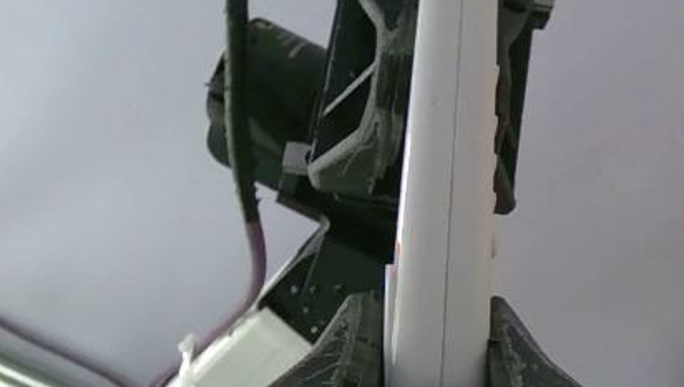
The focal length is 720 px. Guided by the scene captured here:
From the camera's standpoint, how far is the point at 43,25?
827 millimetres

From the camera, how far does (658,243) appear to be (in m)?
0.688

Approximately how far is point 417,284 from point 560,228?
24.95 inches

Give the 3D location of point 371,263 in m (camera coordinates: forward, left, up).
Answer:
(0.347, -0.015, -0.034)

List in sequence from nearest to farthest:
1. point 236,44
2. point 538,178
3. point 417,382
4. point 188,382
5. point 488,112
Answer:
point 417,382 → point 488,112 → point 236,44 → point 188,382 → point 538,178

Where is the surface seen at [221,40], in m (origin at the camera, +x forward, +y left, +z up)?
(0.776, 0.120, 0.158)

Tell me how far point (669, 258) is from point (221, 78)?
0.533 metres

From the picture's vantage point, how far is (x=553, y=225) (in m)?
0.714

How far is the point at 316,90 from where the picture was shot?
33.1cm

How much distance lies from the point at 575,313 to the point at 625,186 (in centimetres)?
14.3

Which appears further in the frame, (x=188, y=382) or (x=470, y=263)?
(x=188, y=382)

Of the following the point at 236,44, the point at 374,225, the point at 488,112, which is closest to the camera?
the point at 488,112

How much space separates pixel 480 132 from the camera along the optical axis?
13.1cm

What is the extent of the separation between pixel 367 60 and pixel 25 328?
30.81 inches

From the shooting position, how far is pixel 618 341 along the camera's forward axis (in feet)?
2.348

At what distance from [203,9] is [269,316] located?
474 mm

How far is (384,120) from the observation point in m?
0.182

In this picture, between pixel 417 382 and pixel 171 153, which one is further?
pixel 171 153

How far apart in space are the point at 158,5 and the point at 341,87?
59.8cm

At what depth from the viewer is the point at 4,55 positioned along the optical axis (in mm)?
847

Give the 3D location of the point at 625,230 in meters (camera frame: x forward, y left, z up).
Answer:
(0.695, -0.288, -0.037)

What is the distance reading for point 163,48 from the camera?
79.5cm

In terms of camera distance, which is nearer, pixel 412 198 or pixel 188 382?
pixel 412 198
